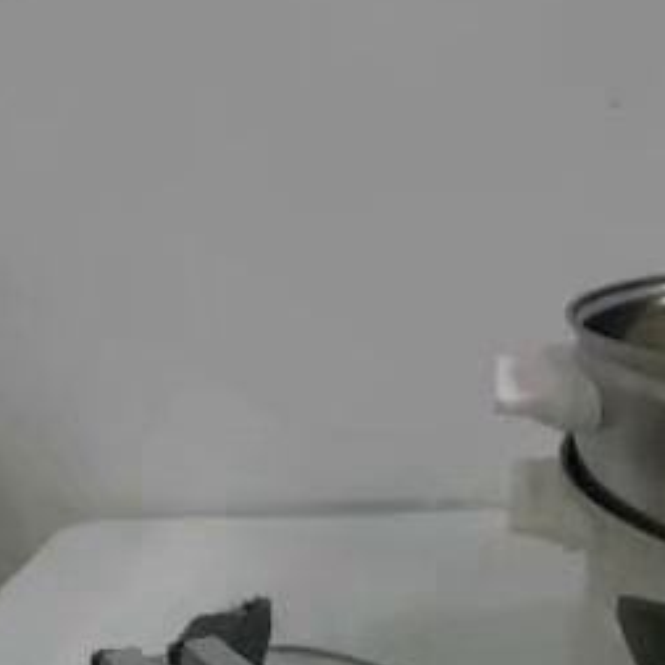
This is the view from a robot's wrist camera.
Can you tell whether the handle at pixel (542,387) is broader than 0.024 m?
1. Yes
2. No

1

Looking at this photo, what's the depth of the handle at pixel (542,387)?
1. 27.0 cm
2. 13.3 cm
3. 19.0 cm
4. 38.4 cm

4

